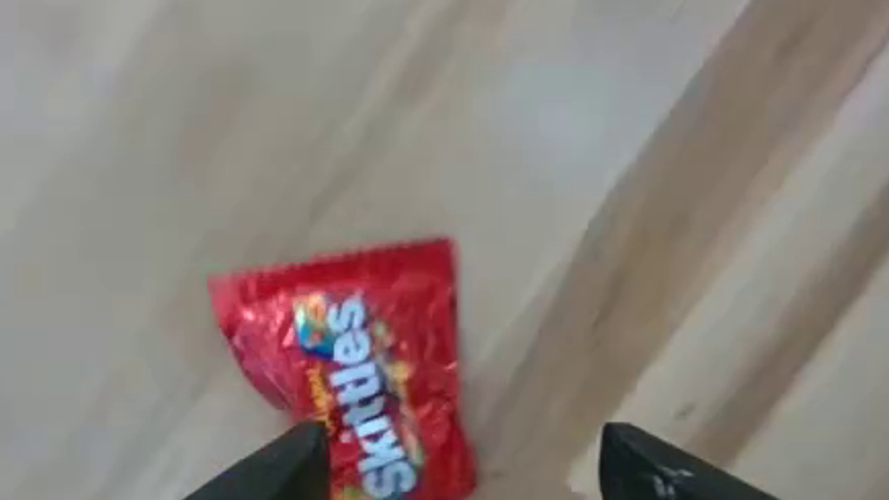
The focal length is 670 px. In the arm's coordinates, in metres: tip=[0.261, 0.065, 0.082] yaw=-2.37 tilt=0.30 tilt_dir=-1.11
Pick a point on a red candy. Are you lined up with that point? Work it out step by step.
Red candy: at (361, 386)
Going straight down, the gripper lands at: (422, 389)
Gap right in the picture ≈ -0.018 m
Gap up in the picture ≈ 0.002 m
Picture right, in the arm's axes = (cos(yaw), sin(yaw)) = (cos(-2.37), sin(-2.37)) = (-0.717, -0.697)
Picture up, in the arm's axes = (-sin(yaw), cos(yaw)) = (0.697, -0.717)
Move = gap right × picture right + gap up × picture up = -0.018 × (-0.717, -0.697) + 0.002 × (0.697, -0.717) = (0.014, 0.011) m
Target = tip + move = (0.261, 0.065) + (0.014, 0.011) = (0.275, 0.076) m
Length of the move = √(0.014² + 0.011²) = 0.018 m
Lined up (within 0.02 m)? 0.018 < 0.02, so yes
